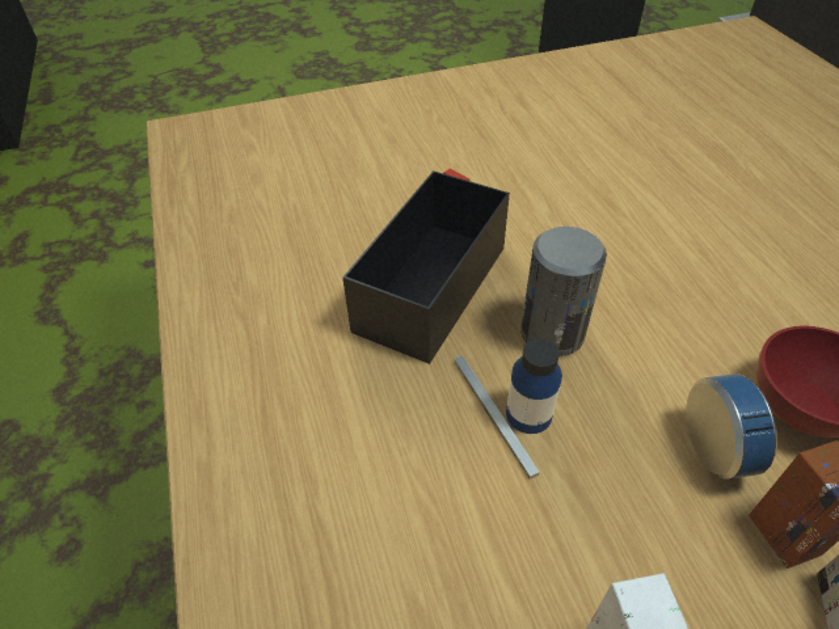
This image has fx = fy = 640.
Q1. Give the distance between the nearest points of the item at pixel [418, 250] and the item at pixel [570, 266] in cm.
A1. about 6.3cm

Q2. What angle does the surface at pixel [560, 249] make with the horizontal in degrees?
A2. about 0 degrees

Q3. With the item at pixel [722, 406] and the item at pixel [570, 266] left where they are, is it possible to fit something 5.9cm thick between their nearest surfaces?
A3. yes

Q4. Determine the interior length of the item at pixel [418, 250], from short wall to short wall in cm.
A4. about 18.9cm

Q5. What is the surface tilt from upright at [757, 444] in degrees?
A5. about 37 degrees

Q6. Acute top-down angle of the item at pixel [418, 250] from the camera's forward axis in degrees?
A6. about 29 degrees

